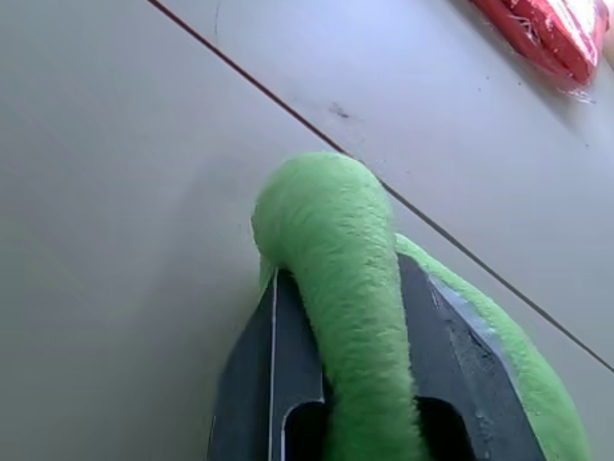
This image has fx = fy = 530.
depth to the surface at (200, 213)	11.7 cm
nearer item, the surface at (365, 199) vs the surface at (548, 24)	The surface at (365, 199)
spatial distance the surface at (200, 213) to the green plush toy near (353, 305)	6.0 cm
